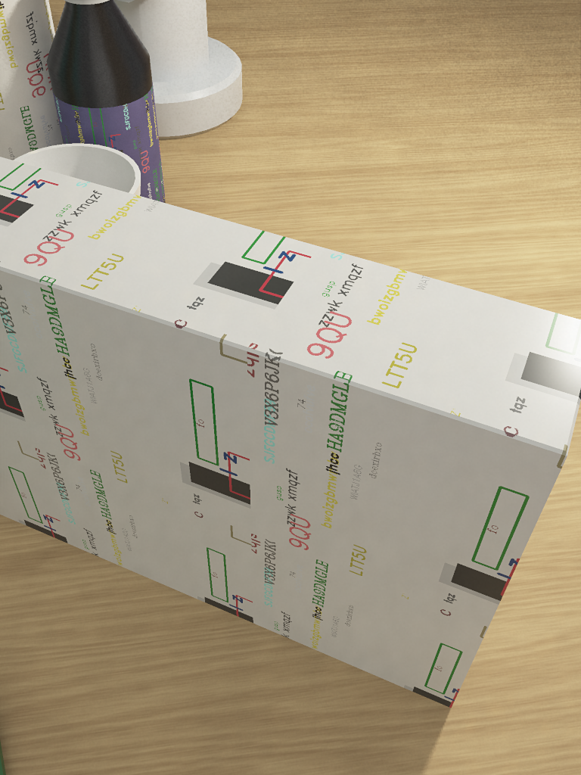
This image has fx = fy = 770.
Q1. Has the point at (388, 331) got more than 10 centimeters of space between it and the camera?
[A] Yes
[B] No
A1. A

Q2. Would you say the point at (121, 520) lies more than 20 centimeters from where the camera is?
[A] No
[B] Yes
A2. B

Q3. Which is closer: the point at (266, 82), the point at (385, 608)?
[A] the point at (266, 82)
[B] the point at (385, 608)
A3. B

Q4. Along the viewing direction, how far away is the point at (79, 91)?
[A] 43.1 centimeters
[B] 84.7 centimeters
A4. A

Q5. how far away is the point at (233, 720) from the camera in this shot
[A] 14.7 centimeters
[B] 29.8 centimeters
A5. B

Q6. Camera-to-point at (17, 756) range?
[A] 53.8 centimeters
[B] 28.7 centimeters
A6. B

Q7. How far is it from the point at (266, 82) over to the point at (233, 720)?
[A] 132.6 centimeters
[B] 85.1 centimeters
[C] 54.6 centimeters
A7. C

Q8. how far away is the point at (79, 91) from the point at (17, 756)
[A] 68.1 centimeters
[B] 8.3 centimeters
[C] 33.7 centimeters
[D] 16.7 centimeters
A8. C

